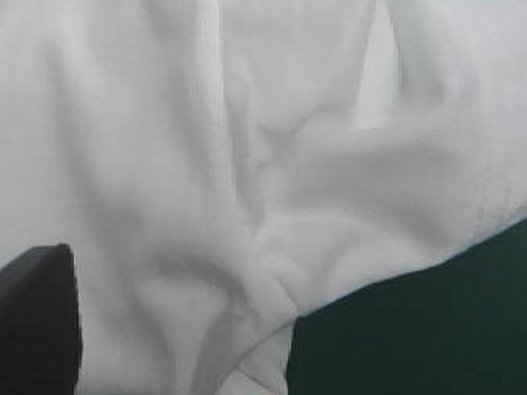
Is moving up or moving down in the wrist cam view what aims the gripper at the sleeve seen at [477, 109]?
Up, as the camera sees it.

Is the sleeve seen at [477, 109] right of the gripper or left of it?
Going by the photo, right.

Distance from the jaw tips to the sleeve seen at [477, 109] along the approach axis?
About 4.1 centimeters along the axis.

